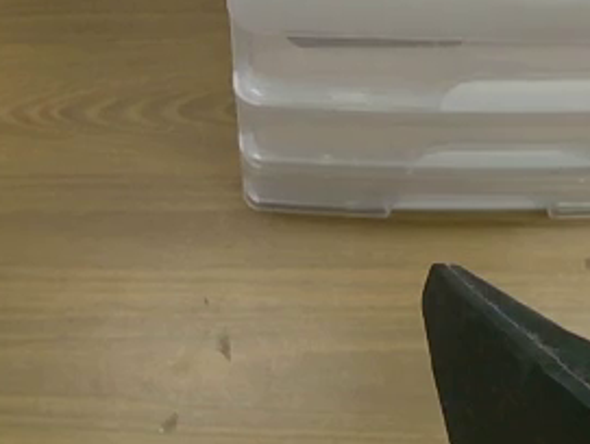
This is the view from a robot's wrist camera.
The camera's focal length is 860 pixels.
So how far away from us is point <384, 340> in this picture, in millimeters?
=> 442 mm.
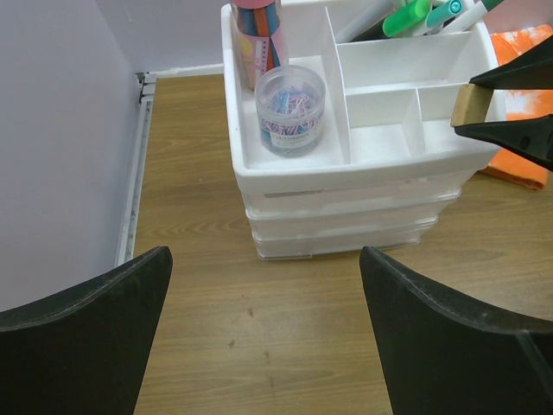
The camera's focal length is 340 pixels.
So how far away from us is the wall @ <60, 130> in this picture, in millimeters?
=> 430 mm.
